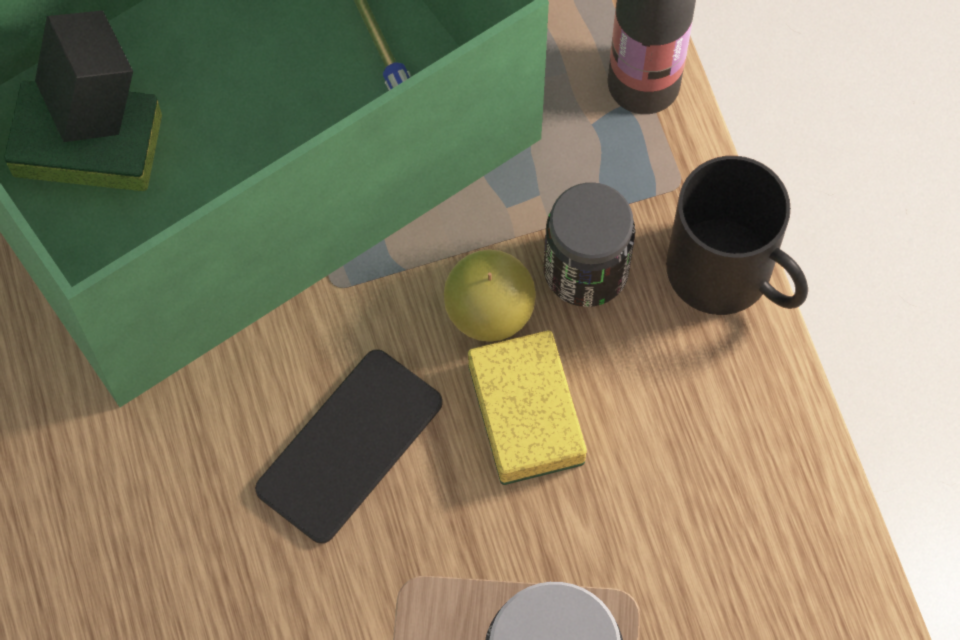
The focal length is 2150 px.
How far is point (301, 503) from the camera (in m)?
1.62
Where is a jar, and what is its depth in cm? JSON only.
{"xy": [588, 244], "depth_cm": 159.9}
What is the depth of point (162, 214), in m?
1.71
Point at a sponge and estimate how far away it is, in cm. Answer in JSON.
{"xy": [84, 157], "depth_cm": 169.4}
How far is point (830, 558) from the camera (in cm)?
161.1
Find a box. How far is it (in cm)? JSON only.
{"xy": [83, 75], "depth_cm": 163.1}
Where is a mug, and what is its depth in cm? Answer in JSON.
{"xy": [733, 223], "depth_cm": 170.8}
